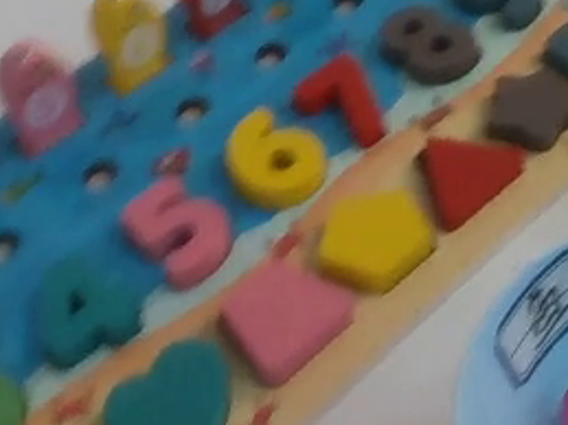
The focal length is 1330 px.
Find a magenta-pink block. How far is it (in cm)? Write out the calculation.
Pixel: (279, 314)
Endpoints: (241, 351), (321, 278)
Apparent size = √((321 − 241)² + (351 − 278)²) = 108 px
Actual size ≈ 3.4 cm
Distance from the camera = focal length × actual size ÷ apparent size = 1330 × 3.4 ÷ 108 = 41.9 cm
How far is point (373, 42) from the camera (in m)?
0.519
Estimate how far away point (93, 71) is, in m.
0.518
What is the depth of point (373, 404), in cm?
40.0
